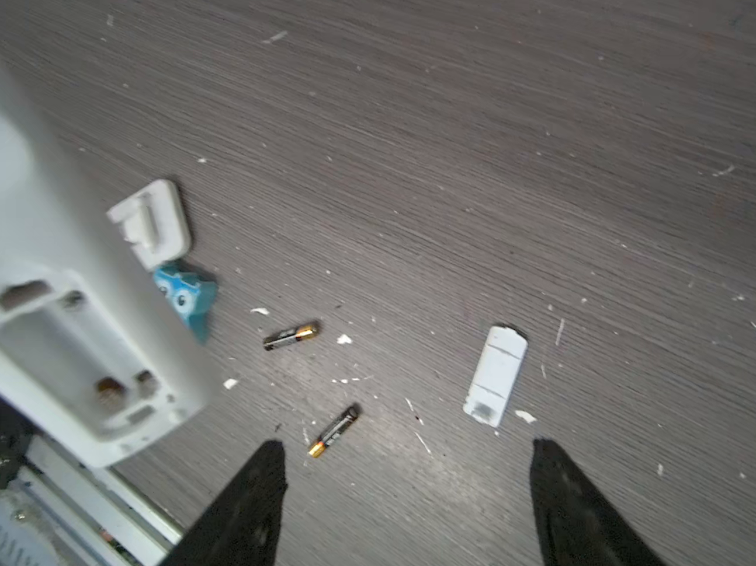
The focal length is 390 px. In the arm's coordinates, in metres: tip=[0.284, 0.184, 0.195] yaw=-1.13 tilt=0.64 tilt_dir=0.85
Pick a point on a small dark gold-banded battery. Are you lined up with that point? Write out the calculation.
Small dark gold-banded battery: at (285, 337)
Spot straight below the gripper: (484, 345)
Offset right in the picture ≈ -0.148 m
Offset up in the picture ≈ 0.002 m
Picture right, in the arm's axes = (cos(yaw), sin(yaw)) = (cos(-1.13), sin(-1.13)) = (0.427, -0.904)
Picture up, in the arm's axes = (-sin(yaw), cos(yaw)) = (0.904, 0.427)
Move = offset right × picture right + offset up × picture up = -0.148 × (0.427, -0.904) + 0.002 × (0.904, 0.427) = (-0.061, 0.135) m
Target = tip + move = (0.284, 0.184) + (-0.061, 0.135) = (0.223, 0.319) m
Length of the move = √((-0.061)² + 0.135²) = 0.148 m
Lined up (within 0.02 m)? 0.148 ≥ 0.02, so no
